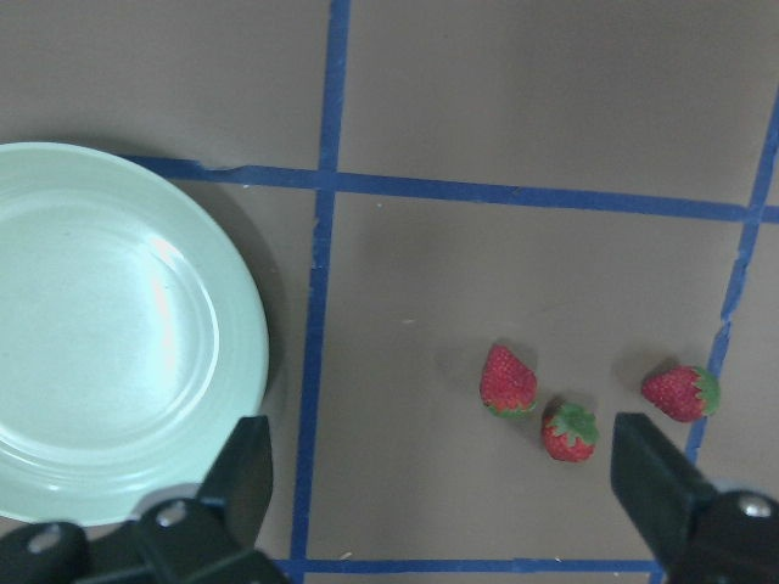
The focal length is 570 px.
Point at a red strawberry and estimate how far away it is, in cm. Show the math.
Location: (506, 389)
Endpoints: (505, 417), (511, 352)
Size in the image = √((511 − 505)² + (417 − 352)²) = 65 px
True size ≈ 3.5 cm
Depth = focal length × true size / size in the image = 570 × 3.5 / 65 = 30.7 cm
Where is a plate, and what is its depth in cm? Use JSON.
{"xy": [134, 333], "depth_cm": 29.4}
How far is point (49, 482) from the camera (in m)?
0.305
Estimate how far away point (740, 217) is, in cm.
32.0
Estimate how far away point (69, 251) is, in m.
0.278
